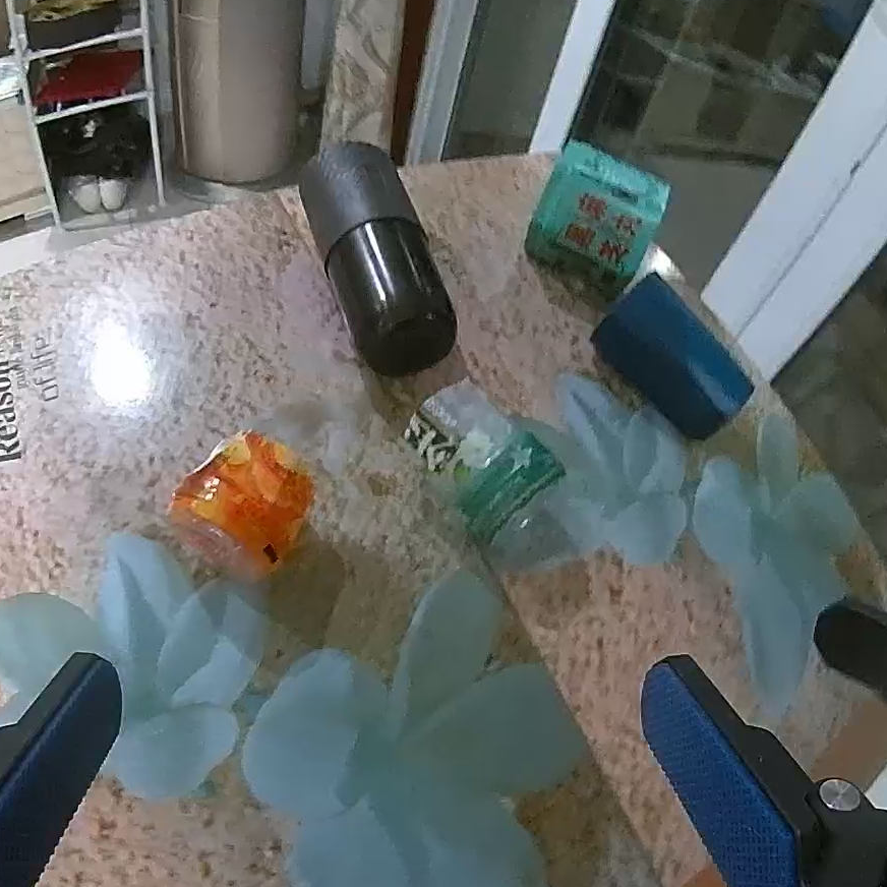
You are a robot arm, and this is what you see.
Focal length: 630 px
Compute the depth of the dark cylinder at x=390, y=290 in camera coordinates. 37.1 cm
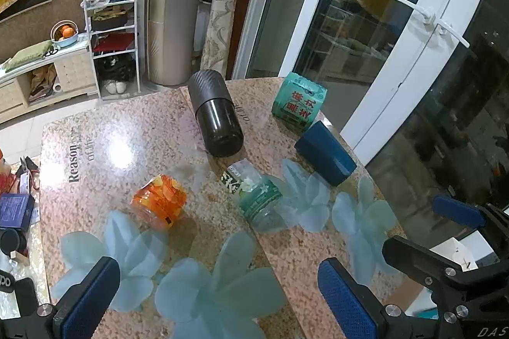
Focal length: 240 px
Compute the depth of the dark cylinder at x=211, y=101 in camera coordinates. 39.6 cm
